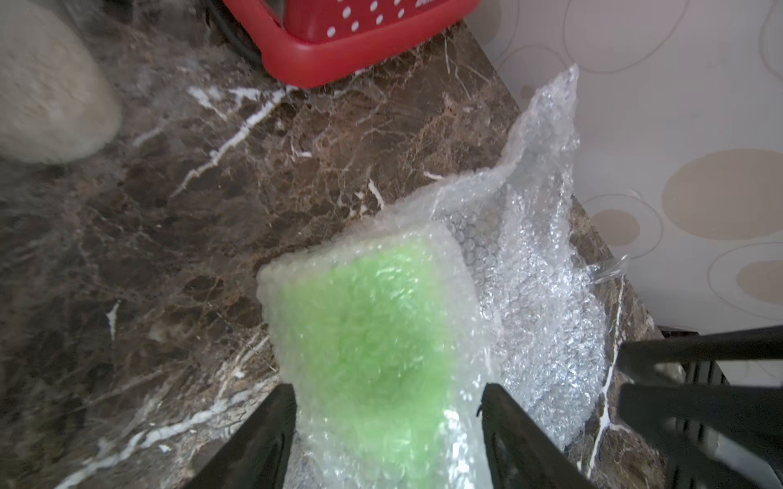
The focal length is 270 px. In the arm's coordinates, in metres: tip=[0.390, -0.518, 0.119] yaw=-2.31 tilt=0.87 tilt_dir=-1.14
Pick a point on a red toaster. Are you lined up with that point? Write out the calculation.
Red toaster: at (316, 41)
Going straight down, the gripper lands at: (326, 370)
Gap right in the image ~ -0.030 m
Gap up in the image ~ 0.193 m
Image right, in the arm's axes = (cos(yaw), sin(yaw)) = (cos(-2.31), sin(-2.31)) = (-0.674, -0.739)
Image up, in the arm's axes = (-sin(yaw), cos(yaw)) = (0.739, -0.674)
Move = gap right * image right + gap up * image up = -0.030 * (-0.674, -0.739) + 0.193 * (0.739, -0.674) = (0.163, -0.108) m
New position = tip + move = (0.390, -0.518) + (0.163, -0.108) = (0.553, -0.626) m
Length of the move = sqrt(0.163**2 + (-0.108)**2) = 0.196 m
Lined up (within 0.02 m)? 0.196 >= 0.02, so no
